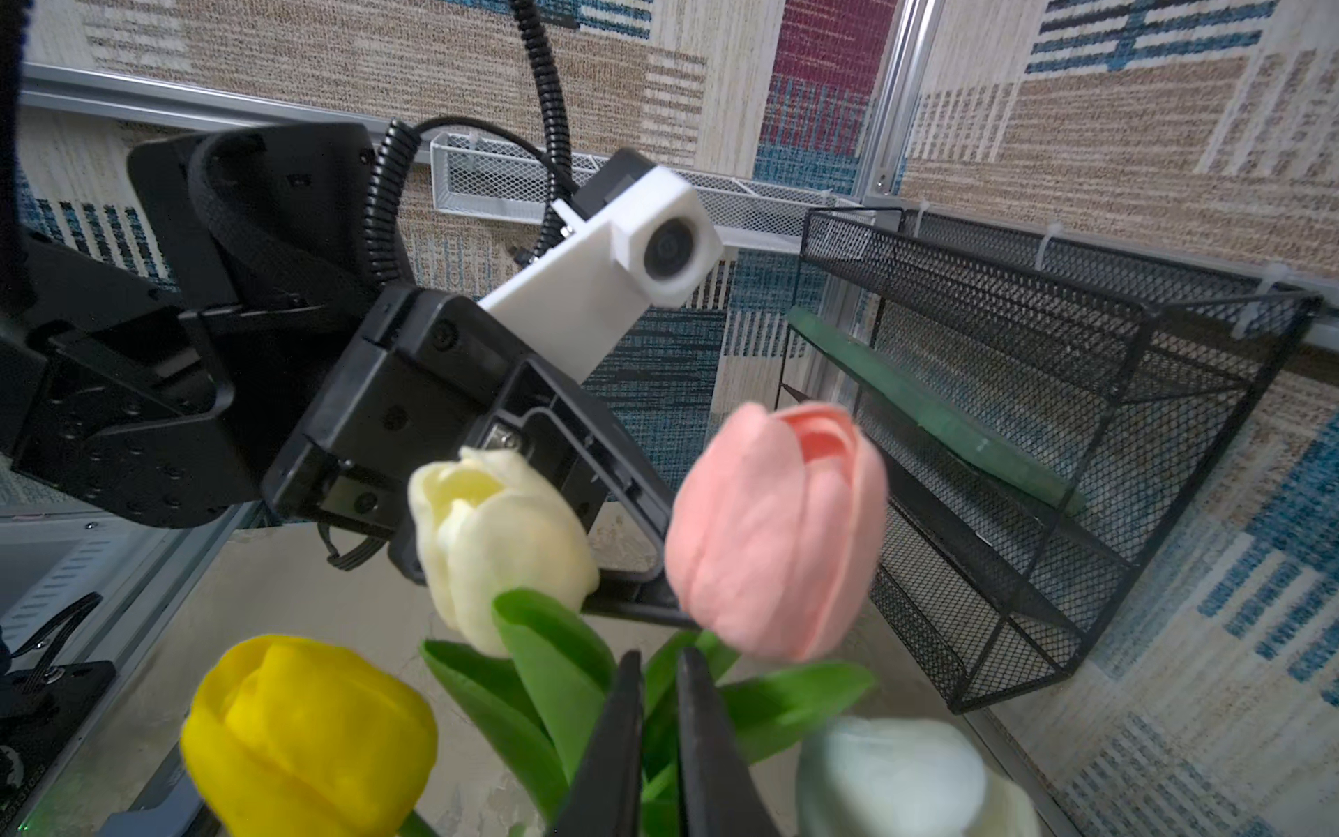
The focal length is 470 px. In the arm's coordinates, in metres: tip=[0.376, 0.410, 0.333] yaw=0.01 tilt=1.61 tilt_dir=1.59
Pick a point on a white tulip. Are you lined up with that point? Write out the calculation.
White tulip: at (499, 533)
Going straight down, the gripper lands at: (663, 687)
Gap right in the picture ≈ -0.037 m
Gap up in the picture ≈ 0.012 m
Picture right, in the arm's axes = (cos(yaw), sin(yaw)) = (cos(0.01), sin(0.01)) = (1.000, 0.010)
Picture up, in the arm's axes = (-sin(yaw), cos(yaw)) = (-0.010, 1.000)
Move = gap right × picture right + gap up × picture up = -0.037 × (1.000, 0.010) + 0.012 × (-0.010, 1.000) = (-0.037, 0.012) m
New position = tip + move = (0.376, 0.410) + (-0.037, 0.012) = (0.339, 0.422) m
Distance to move = √((-0.037)² + 0.012²) = 0.039 m
Lined up (within 0.02 m)? 0.039 ≥ 0.02, so no
